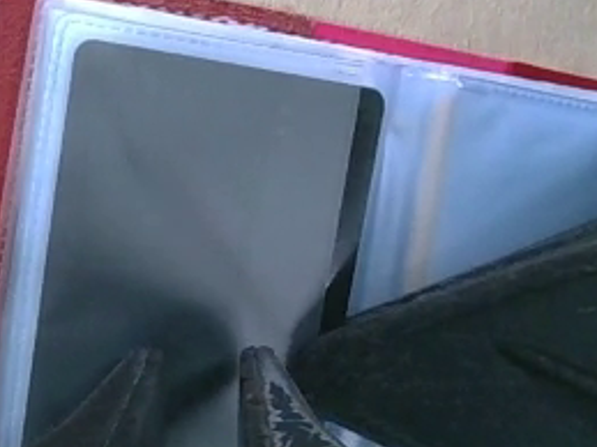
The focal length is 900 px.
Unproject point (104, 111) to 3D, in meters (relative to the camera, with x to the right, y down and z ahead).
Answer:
(-0.031, -0.018, 0.144)

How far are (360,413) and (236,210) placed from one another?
0.04 meters

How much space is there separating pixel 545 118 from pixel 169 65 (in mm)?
76

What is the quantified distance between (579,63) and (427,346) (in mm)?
78

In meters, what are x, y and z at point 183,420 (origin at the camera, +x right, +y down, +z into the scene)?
(-0.020, 0.034, 0.155)

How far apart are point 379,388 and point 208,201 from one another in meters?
0.04

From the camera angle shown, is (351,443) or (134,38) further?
(351,443)

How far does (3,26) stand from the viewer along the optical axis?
0.14m

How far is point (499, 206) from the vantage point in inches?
6.88

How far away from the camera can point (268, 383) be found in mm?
123

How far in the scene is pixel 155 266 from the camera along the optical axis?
14.9cm

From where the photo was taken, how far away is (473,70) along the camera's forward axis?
0.570ft

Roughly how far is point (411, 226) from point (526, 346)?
36 millimetres

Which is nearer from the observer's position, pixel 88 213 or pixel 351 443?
pixel 88 213

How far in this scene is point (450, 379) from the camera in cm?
14.4

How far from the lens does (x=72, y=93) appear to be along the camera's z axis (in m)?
0.14

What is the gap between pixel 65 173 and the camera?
14.3cm

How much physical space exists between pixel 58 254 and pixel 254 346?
35 mm

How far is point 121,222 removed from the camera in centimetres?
14.7

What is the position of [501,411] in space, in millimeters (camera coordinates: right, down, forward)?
(31, 29, 142)
